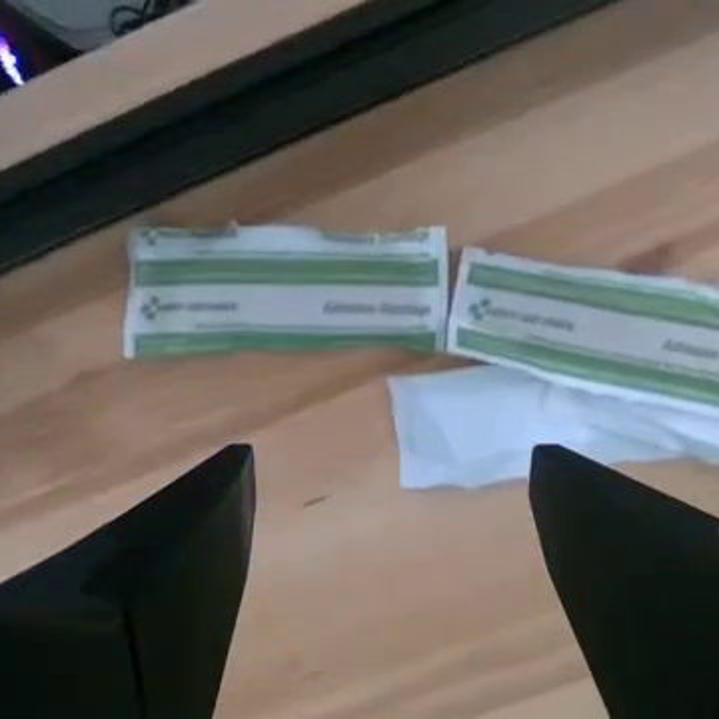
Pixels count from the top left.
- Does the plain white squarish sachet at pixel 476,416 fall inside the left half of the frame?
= no
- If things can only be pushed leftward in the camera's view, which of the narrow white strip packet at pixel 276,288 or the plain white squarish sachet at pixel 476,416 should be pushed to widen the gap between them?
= the narrow white strip packet
